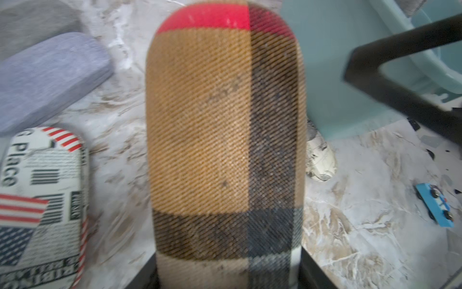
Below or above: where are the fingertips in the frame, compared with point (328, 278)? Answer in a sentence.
The fingertips appear above point (328, 278) in the frame.

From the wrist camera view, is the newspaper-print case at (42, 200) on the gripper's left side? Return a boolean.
true

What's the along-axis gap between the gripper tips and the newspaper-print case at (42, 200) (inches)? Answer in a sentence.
Looking down the gripper's axis, the fingertips are behind the newspaper-print case at (42, 200) by 2.2 inches.

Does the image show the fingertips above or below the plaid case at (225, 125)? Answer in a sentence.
The fingertips appear below the plaid case at (225, 125) in the image.

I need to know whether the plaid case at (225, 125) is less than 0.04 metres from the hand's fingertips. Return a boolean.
false

